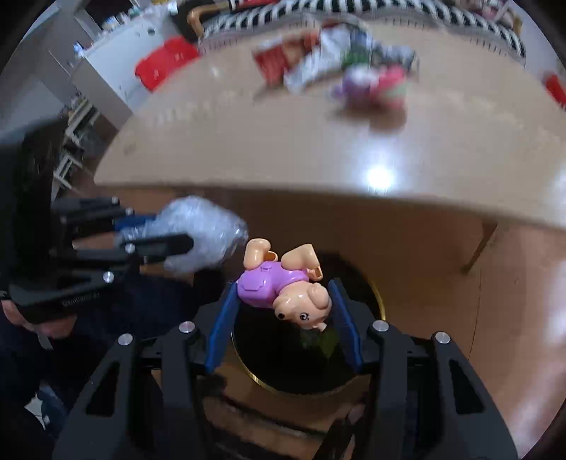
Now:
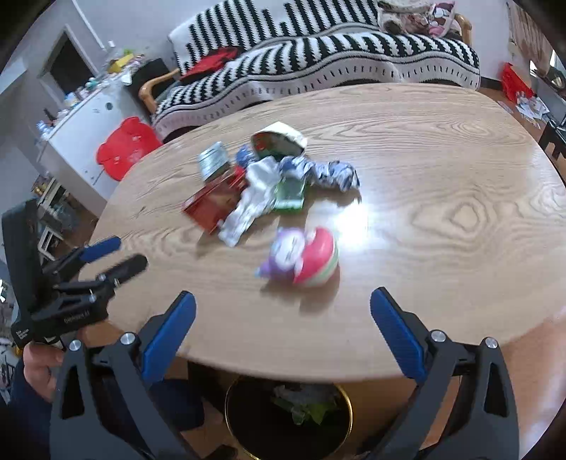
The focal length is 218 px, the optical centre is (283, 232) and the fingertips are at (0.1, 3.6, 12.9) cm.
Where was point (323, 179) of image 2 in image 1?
[387, 58]
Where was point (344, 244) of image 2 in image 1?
[407, 98]
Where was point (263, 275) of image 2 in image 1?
[335, 95]
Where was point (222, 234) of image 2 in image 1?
[288, 82]
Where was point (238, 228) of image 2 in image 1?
[305, 77]
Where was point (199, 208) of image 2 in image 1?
[270, 58]
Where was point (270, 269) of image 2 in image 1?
[345, 87]
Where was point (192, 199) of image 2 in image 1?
[265, 50]
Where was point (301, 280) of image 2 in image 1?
[376, 93]
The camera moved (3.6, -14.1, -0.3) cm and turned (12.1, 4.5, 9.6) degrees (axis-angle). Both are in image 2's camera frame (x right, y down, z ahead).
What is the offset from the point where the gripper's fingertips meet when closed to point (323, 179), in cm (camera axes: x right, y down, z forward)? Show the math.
In image 1: (387, 58)
Lens distortion: too large to triangulate
Estimated depth ≈ 24.9 cm
Right of the camera = (x - centre x) · depth / focal length = (323 - 283) · 24.9 / 218 = 4.6 cm
Down from the camera = (y - centre y) · depth / focal length = (179 - 232) · 24.9 / 218 = -6.1 cm
Offset = (right, down, depth) - fingertips = (4.6, -6.1, 24.9) - (0.1, 3.6, 12.9) = (4.5, -9.7, 12.0) cm
Between the fingers? no
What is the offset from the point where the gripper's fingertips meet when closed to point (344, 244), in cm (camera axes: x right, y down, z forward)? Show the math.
In image 1: (407, 98)
Lens distortion: too large to triangulate
Estimated depth ≈ 22.3 cm
Right of the camera = (x - centre x) · depth / focal length = (344 - 283) · 22.3 / 218 = 6.2 cm
Down from the camera = (y - centre y) · depth / focal length = (244 - 232) · 22.3 / 218 = 1.2 cm
Offset = (right, down, depth) - fingertips = (6.2, 1.2, 22.3) - (0.1, 3.6, 12.9) = (6.1, -2.4, 9.4) cm
Between the fingers? no
